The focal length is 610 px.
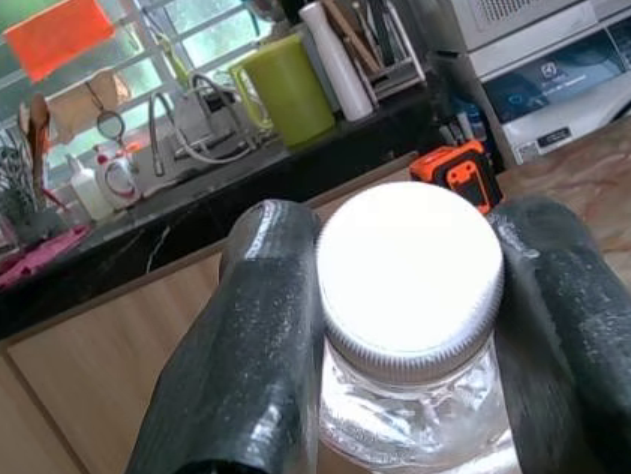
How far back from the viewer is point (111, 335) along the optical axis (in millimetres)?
1214

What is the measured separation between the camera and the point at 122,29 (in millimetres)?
1505

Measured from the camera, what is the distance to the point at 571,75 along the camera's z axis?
36.25 inches

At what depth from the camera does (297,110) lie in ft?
3.772

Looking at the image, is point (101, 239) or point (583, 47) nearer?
point (583, 47)

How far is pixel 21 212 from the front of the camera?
4.947 feet

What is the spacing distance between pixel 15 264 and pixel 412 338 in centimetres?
146.4

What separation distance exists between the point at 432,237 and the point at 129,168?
5.061 feet

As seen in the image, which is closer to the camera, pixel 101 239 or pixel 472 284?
pixel 472 284

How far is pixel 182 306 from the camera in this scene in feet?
3.906

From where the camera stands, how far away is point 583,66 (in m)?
0.916

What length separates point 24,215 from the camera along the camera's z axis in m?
1.513

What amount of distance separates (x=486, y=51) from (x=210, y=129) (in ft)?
2.546

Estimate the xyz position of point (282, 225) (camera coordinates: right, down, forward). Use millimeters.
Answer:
(-5, -2, 90)

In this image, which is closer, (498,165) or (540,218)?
(540,218)

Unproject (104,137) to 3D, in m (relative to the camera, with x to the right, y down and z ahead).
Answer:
(-0.539, -0.258, 1.571)

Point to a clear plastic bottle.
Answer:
[411, 405]

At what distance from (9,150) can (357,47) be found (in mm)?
959
